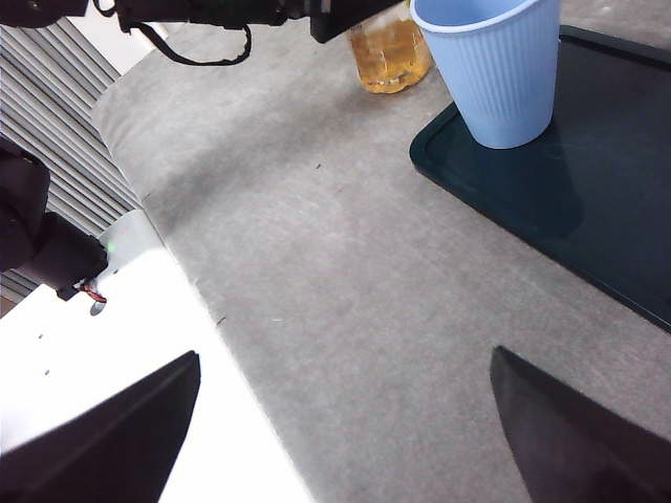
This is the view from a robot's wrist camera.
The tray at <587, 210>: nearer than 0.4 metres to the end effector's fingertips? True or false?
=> true
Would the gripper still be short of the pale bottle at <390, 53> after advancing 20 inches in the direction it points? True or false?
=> false
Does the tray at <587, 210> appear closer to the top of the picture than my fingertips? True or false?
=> True.
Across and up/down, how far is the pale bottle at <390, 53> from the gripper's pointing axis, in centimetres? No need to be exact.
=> The gripper should go 4 centimetres to the right and 8 centimetres up.
